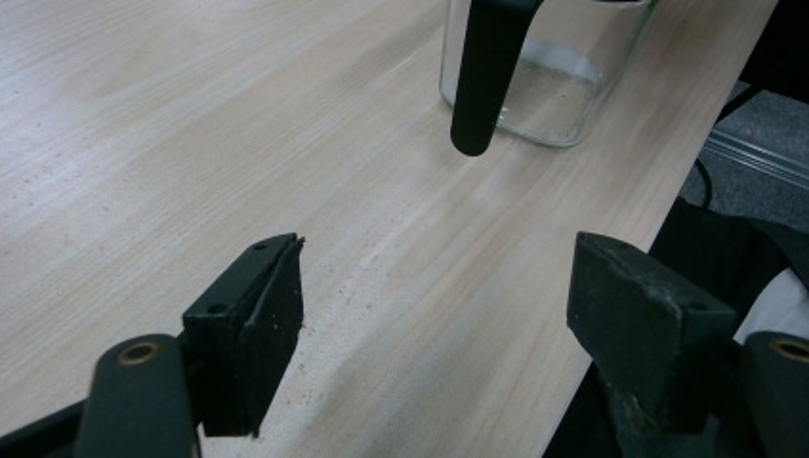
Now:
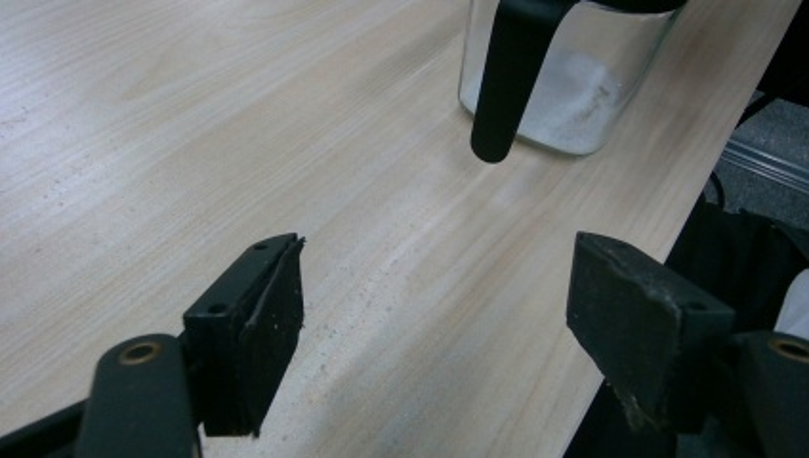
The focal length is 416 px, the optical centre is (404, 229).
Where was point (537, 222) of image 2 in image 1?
[519, 215]
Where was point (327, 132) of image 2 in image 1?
[306, 127]
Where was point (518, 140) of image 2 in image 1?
[498, 132]
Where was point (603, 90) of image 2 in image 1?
[586, 80]
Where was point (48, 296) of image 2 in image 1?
[17, 300]
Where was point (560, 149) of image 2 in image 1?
[542, 142]
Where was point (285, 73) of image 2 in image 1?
[264, 67]
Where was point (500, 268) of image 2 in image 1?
[482, 262]
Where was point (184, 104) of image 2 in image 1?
[160, 100]
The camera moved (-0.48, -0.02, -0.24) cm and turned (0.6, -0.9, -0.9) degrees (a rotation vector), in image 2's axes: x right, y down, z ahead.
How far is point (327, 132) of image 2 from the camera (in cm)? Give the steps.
Same point in image 1: (306, 127)
Lens distortion: small
Without the rotation = (306, 127) rotated by (-0.6, 0.9, 0.9) degrees = (315, 130)
Disparity in x = 315 - 327 = -12 px
Pixels from centre = 315 - 404 = -89 px
Depth = (focal length * move right - pixels from centre * move ahead) / disparity = (416 * (-0.48) - (-89) * (-0.24)) / (-12) = (-199.68 - 21.36) / (-12) = -221.04 / (-12) = 18.4 cm
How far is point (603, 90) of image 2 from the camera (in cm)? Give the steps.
Same point in image 1: (586, 80)
Lens distortion: small
Without the rotation = (586, 80) rotated by (-0.6, 0.9, 0.9) degrees = (595, 87)
Disparity in x = 595 - 603 = -8 px, too small to triangulate
Depth by eye ≈ 15.1 cm
